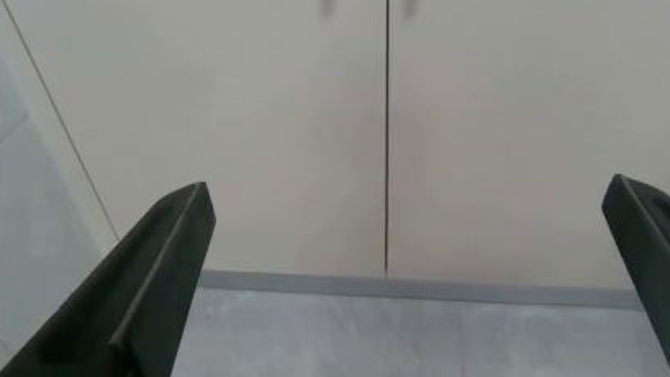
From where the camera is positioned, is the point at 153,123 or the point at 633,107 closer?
the point at 633,107

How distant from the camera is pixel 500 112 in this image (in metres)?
0.599

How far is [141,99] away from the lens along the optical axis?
2.119ft

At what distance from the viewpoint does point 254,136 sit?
66.2 centimetres

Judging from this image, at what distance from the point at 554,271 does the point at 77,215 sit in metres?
0.683

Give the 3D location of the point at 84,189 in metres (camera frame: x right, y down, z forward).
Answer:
(-0.342, 0.002, 0.749)

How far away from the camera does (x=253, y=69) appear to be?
0.602 metres

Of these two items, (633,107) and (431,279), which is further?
(431,279)

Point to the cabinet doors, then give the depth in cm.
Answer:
[538, 84], 57.1 cm

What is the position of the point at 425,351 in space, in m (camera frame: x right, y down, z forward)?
(0.140, 0.256, 0.816)

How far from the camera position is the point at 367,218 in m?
0.728

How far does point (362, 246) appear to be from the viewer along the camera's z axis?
0.765 metres

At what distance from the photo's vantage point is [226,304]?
2.963 feet

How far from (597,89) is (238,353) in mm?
632

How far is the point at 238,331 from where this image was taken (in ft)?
2.840

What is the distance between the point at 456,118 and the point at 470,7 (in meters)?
0.129

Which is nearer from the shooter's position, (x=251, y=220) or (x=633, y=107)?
(x=633, y=107)

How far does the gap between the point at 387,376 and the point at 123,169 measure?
1.565 feet
